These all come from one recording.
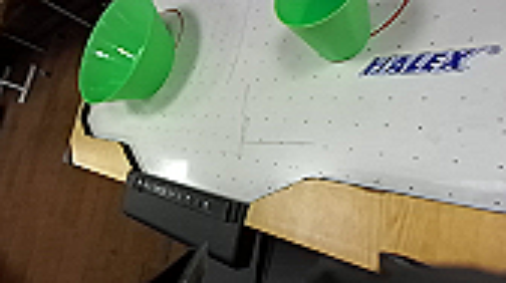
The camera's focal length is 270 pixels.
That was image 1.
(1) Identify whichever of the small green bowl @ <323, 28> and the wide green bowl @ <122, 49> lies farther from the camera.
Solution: wide green bowl
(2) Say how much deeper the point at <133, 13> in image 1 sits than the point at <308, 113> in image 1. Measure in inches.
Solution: 7.8
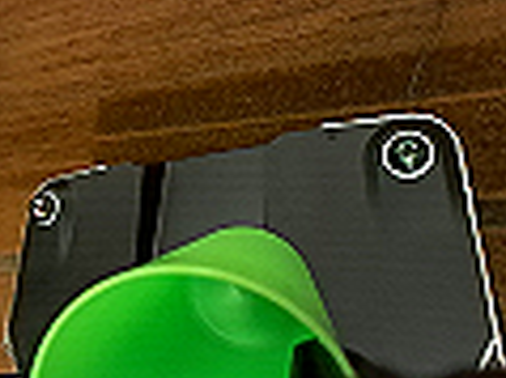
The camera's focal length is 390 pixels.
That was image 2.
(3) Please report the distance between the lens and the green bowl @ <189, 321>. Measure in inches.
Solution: 6.7
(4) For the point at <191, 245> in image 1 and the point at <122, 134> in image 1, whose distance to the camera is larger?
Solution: point at <122, 134> in image 1
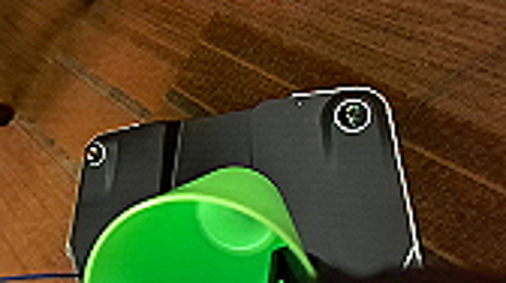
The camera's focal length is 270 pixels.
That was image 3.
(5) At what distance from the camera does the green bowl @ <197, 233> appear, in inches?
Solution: 6.6
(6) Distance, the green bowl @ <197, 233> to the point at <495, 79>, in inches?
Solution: 28.7
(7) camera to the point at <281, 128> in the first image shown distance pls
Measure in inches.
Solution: 12.2
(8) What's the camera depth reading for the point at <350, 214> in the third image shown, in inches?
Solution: 17.5
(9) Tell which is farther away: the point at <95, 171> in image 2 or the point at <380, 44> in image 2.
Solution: point at <380, 44> in image 2
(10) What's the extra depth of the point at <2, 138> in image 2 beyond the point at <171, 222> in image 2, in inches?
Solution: 20.8
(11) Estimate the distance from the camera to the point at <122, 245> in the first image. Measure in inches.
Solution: 65.4
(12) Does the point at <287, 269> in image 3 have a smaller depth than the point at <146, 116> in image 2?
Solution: Yes
